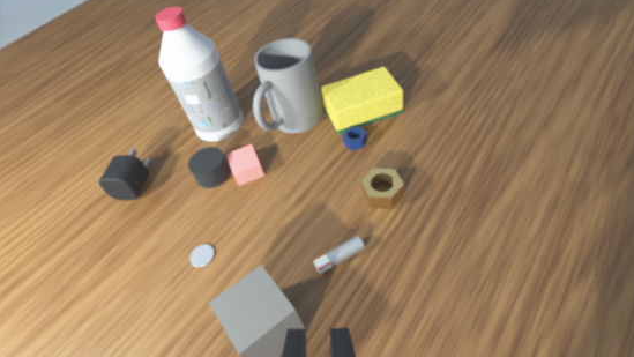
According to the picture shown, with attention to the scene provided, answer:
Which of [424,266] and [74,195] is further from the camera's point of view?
[74,195]

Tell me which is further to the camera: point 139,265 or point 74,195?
point 74,195

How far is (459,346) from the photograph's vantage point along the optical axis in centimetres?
31.8

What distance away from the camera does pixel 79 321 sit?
1.273ft

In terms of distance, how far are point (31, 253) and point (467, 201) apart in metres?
0.49

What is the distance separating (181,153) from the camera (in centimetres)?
52.6

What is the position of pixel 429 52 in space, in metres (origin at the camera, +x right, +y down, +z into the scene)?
(0.164, -0.184, 0.579)

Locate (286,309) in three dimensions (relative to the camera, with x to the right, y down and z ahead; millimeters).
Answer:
(-24, 101, 307)

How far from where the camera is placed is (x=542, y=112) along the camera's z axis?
466 mm

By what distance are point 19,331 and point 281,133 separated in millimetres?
351

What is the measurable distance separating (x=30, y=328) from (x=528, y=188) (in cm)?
51.8

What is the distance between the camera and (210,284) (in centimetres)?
39.1

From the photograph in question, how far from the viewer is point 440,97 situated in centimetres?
51.2

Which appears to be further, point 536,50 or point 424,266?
point 536,50

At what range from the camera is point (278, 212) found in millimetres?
435

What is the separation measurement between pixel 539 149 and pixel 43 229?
584mm

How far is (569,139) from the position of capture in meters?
0.43
